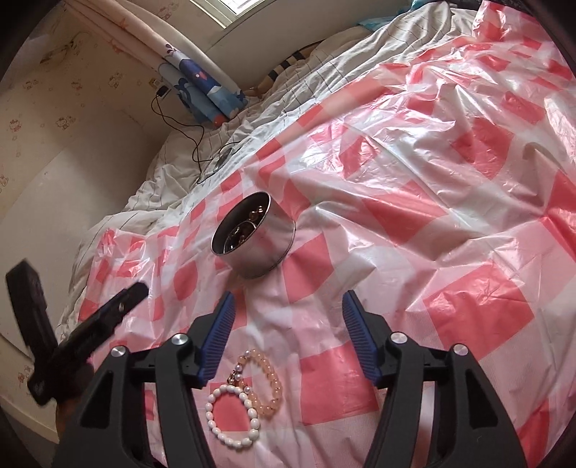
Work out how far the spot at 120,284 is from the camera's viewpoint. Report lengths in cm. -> 38.9
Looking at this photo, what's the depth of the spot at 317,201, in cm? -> 24.2
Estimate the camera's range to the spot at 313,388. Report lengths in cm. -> 13.1
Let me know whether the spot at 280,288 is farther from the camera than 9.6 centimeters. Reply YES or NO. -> YES
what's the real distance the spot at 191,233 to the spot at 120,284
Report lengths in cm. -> 21.5
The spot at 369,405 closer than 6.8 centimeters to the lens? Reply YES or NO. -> NO
